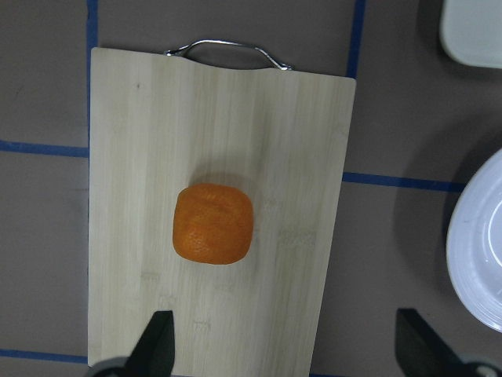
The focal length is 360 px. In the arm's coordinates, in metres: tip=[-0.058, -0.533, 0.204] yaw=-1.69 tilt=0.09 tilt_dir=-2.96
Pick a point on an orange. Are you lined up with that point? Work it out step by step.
Orange: pixel (213, 214)
Spot straight below the gripper: (261, 206)
Error right in the image ≈ -0.042 m
Error up in the image ≈ 0.011 m (as if seen from straight overhead; perspective puts the point's pixel below the landing spot)
Image right, in the arm's axes = (cos(yaw), sin(yaw)) = (cos(-1.69), sin(-1.69)) = (-0.119, -0.993)
Image up, in the arm's axes = (-sin(yaw), cos(yaw)) = (0.993, -0.119)
Move = error right × image right + error up × image up = -0.042 × (-0.119, -0.993) + 0.011 × (0.993, -0.119) = (0.016, 0.040) m
Goal = tip + move = (-0.058, -0.533) + (0.016, 0.040) = (-0.042, -0.493) m
Length of the move = √(0.016² + 0.040²) = 0.043 m
Lined up (within 0.02 m)? 0.043 ≥ 0.02, so no
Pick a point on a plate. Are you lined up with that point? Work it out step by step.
Plate: pixel (474, 232)
Spot straight below the gripper: (261, 206)
Error right in the image ≈ 0.209 m
Error up in the image ≈ -0.028 m
Image right, in the arm's axes = (cos(yaw), sin(yaw)) = (cos(-1.69), sin(-1.69)) = (-0.119, -0.993)
Image up, in the arm's axes = (-sin(yaw), cos(yaw)) = (0.993, -0.119)
Move = error right × image right + error up × image up = 0.209 × (-0.119, -0.993) + (-0.028) × (0.993, -0.119) = (-0.053, -0.204) m
Goal = tip + move = (-0.058, -0.533) + (-0.053, -0.204) = (-0.111, -0.737) m
Length of the move = √((-0.053)² + (-0.204)²) = 0.211 m
Lined up (within 0.02 m)? 0.211 ≥ 0.02, so no
